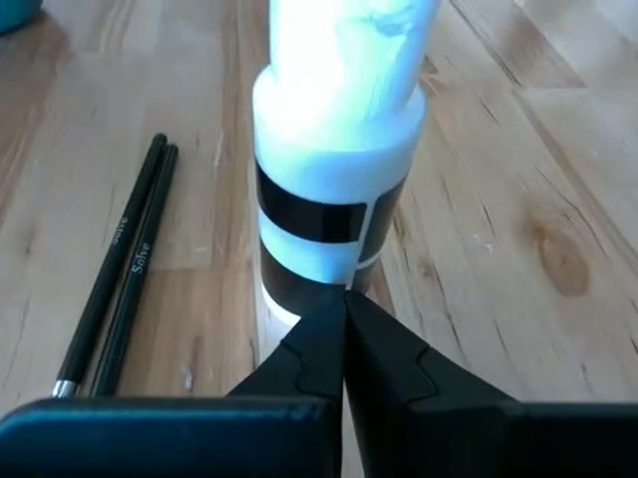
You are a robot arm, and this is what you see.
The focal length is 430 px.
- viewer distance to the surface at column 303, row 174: 8.3 centimetres
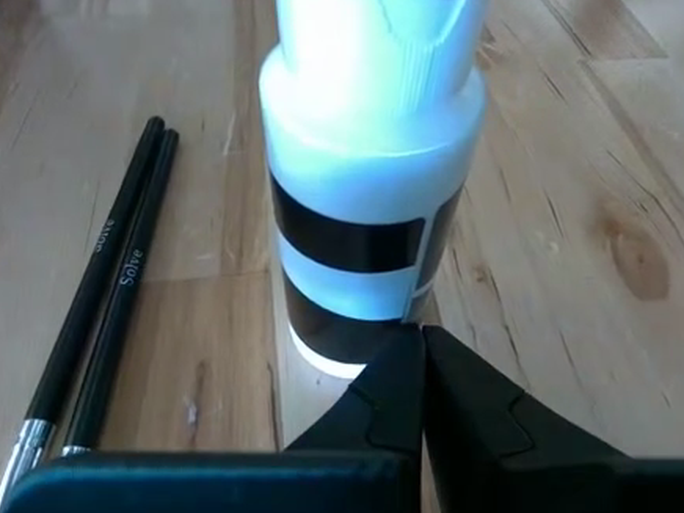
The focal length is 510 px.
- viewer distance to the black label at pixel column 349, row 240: 8.3 centimetres
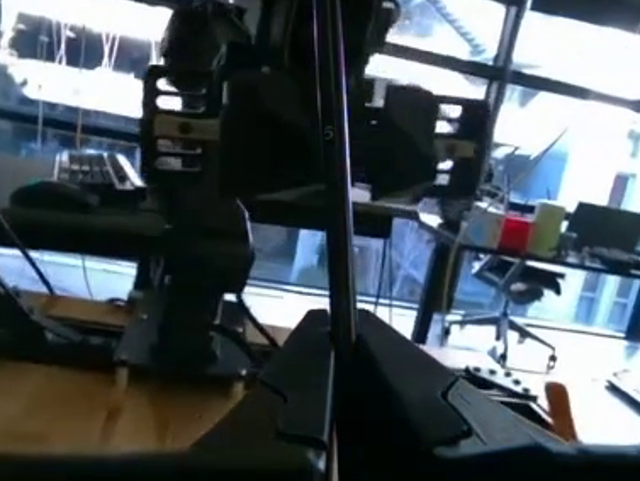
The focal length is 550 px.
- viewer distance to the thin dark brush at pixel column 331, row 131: 10.5 centimetres
